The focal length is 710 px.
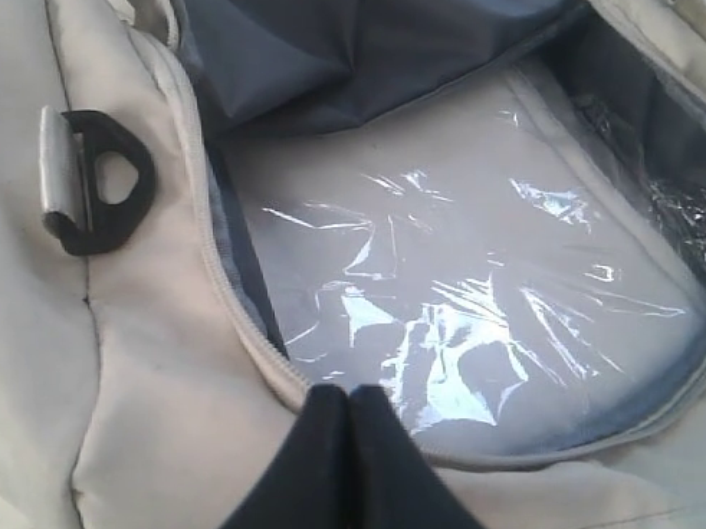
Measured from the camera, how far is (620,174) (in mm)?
399

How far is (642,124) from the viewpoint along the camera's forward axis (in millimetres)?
399

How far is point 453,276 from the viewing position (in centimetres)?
35.5

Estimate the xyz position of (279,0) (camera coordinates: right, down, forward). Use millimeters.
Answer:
(-41, -147, 391)

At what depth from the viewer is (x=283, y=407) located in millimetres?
174

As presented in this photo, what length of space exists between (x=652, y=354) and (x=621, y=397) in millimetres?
30

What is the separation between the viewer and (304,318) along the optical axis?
350 mm

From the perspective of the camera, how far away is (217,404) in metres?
0.171

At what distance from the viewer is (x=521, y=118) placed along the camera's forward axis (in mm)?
408

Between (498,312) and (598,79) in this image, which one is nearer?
(498,312)

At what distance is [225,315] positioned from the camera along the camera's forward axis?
0.191m

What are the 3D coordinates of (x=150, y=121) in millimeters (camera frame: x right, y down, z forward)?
(-66, -46, 227)

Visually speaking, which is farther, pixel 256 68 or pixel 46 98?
pixel 256 68

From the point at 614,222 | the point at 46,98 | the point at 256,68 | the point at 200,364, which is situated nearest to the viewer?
the point at 200,364

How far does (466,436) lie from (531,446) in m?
0.028

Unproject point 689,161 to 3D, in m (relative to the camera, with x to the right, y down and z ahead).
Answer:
(0.176, -0.054, 0.377)

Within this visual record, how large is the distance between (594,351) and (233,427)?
0.723 feet

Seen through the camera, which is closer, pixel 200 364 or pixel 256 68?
pixel 200 364

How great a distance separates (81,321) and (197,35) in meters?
0.170

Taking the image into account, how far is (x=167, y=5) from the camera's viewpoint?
0.868 feet

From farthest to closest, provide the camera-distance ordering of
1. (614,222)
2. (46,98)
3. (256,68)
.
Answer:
(614,222) → (256,68) → (46,98)

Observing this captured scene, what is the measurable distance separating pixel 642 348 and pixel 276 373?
0.746 ft

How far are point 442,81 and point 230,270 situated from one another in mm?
219
